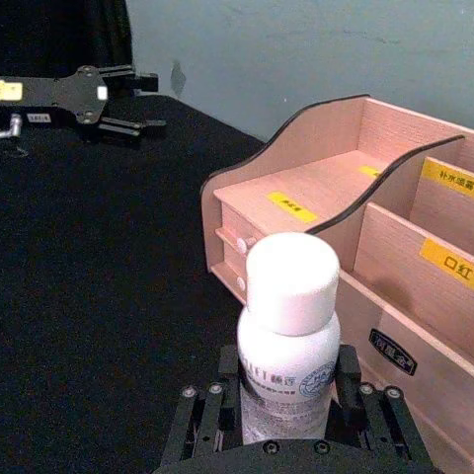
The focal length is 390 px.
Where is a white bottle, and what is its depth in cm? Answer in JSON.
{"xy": [288, 328], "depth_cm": 13.1}
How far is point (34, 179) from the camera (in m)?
0.511
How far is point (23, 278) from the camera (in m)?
0.347
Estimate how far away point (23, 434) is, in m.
0.232
